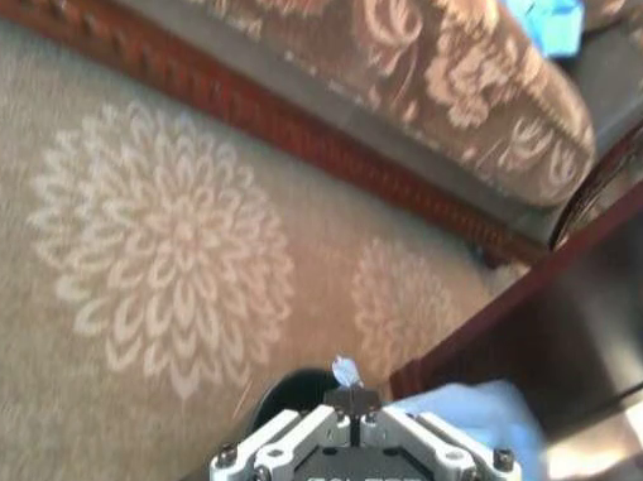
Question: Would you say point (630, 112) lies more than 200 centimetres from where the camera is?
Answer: no

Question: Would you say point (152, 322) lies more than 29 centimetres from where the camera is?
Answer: yes

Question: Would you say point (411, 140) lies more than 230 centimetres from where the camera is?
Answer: no

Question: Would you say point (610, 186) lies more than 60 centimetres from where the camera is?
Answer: yes

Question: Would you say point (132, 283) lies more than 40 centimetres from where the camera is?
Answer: yes

